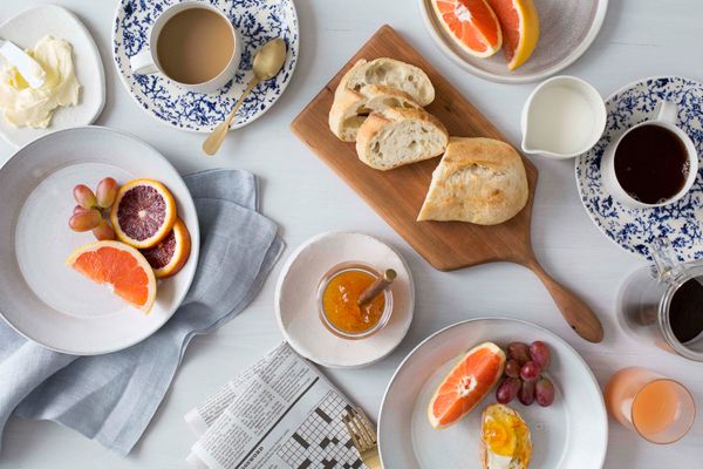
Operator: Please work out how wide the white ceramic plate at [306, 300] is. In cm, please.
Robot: roughly 12.9cm
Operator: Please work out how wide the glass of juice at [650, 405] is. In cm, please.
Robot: roughly 5.5cm
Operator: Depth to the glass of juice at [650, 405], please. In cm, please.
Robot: Estimated at 88.8cm.
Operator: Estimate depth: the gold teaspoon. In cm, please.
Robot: That's 90.5cm.
